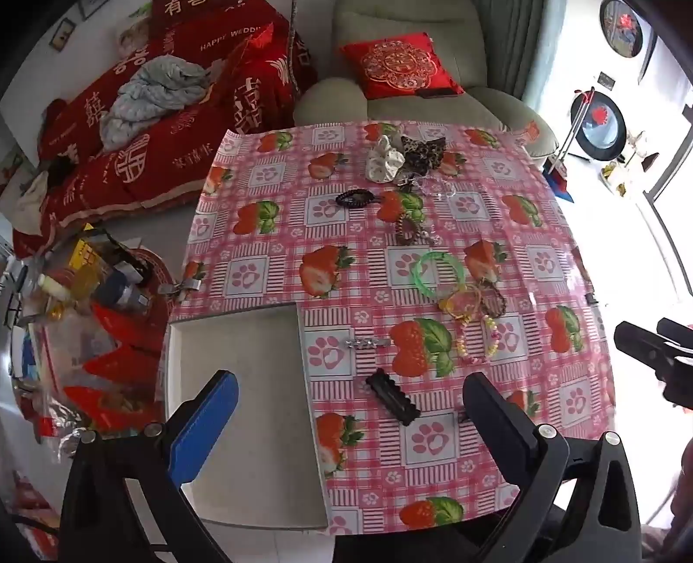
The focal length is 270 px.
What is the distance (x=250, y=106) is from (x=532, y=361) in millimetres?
1140

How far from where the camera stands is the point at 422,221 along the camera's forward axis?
1.406 feet

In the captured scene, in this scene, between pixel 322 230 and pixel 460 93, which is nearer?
pixel 322 230

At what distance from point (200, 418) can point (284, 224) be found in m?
0.40

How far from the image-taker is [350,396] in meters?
0.31

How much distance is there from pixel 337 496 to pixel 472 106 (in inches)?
46.46

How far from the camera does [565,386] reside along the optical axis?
284 mm

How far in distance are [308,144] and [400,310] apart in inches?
17.10

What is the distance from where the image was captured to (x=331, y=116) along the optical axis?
2.427ft

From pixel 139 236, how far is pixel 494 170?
1.63 metres

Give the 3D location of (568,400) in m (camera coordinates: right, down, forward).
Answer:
(0.340, 0.176, 0.274)

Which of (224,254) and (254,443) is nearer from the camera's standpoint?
(254,443)

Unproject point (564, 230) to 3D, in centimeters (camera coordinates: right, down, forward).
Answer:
(44.9, -11.3, 41.1)

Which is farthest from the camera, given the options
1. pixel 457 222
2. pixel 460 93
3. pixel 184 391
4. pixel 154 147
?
pixel 154 147

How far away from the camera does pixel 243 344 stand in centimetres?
34.8

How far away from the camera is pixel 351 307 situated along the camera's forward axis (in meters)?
0.37

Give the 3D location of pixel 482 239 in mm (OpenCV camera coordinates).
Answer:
(229, -73, 406)

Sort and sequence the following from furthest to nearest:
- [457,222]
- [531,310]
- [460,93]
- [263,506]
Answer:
[460,93] → [457,222] → [531,310] → [263,506]

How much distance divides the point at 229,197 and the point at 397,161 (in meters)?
0.34

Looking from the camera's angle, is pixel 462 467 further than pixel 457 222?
No

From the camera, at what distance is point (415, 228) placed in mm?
417

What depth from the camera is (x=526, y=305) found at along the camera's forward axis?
1.144ft

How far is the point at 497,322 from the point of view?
341mm
